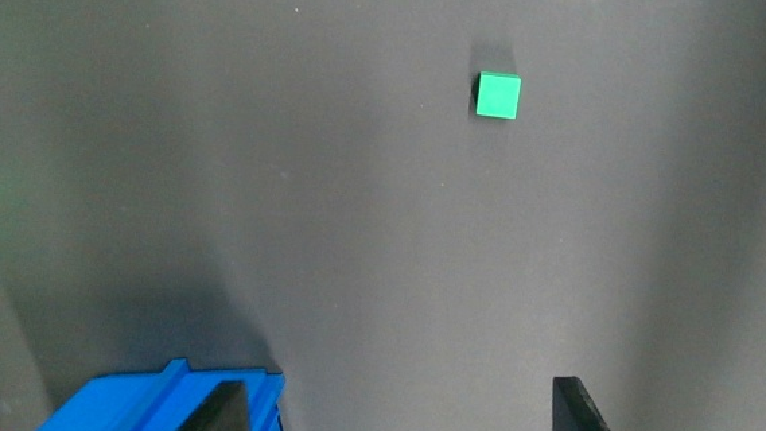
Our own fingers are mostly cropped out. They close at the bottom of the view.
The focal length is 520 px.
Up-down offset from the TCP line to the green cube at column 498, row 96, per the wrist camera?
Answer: up 14.1 cm
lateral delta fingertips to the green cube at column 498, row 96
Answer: right 6.6 cm
